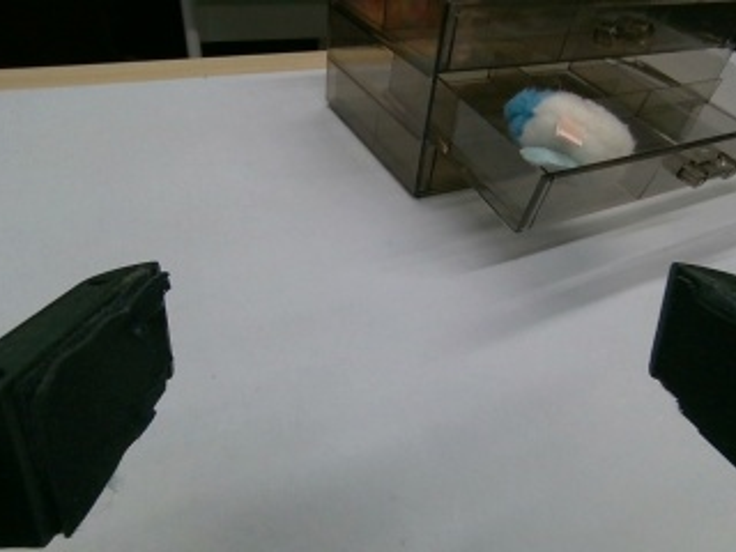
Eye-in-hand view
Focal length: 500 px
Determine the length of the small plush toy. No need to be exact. At its longest, the small plush toy measures roughly 5 cm.
